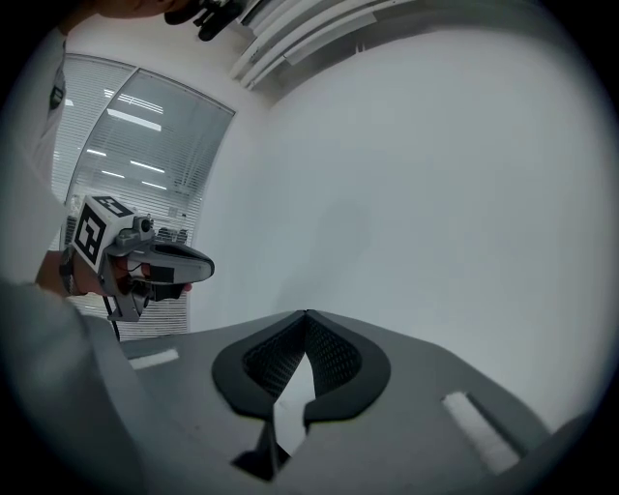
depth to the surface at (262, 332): 7.2 centimetres.
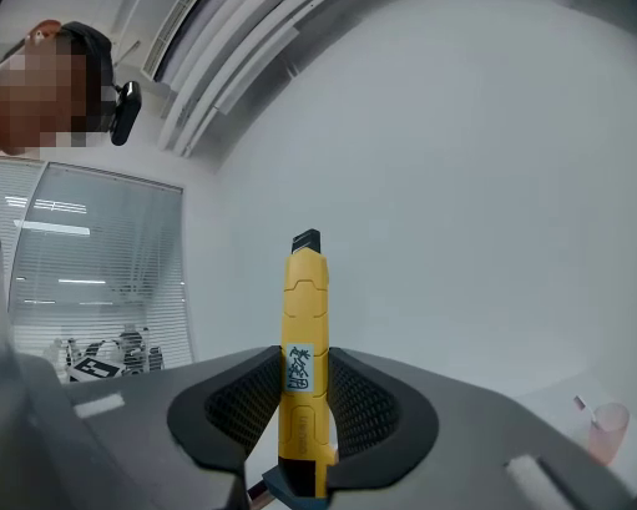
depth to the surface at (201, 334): 76.1 centimetres.
